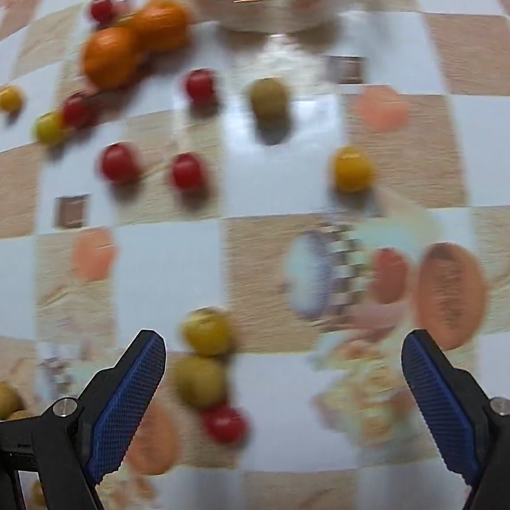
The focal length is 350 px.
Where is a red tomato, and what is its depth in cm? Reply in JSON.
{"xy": [224, 423], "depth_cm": 14.3}
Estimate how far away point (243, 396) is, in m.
0.16
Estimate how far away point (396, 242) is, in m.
0.16
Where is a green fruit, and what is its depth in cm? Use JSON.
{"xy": [200, 380], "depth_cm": 14.1}
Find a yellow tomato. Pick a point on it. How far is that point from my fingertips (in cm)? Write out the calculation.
Where the fingertips would meet: pixel (285, 339), depth ≈ 12.9 cm
Yellow tomato: pixel (209, 331), depth ≈ 14.7 cm
Forward = object depth - fingertip depth = 14.7 - 12.9 = 1.8 cm
Right of the fingertips ≈ -3.3 cm
Down from the fingertips ≈ 0.2 cm
Distance = √(forward² + right² + down²) = √(1.8² + (-3.3)² + 0.2²) = 3.8 cm
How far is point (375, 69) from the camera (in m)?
0.17
